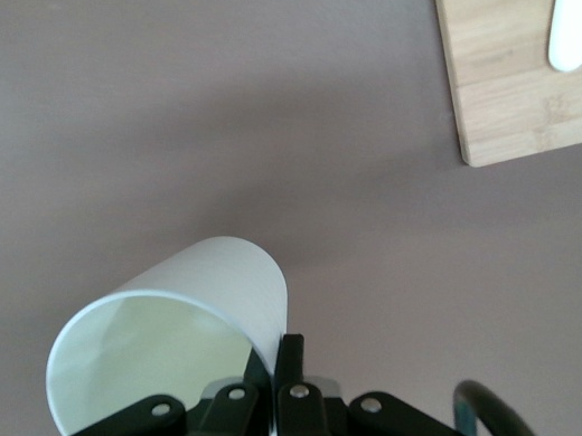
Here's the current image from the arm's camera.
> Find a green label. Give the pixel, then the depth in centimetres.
I don't see a green label.
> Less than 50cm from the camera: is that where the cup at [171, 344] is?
yes
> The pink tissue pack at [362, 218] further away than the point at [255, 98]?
I don't see a pink tissue pack.
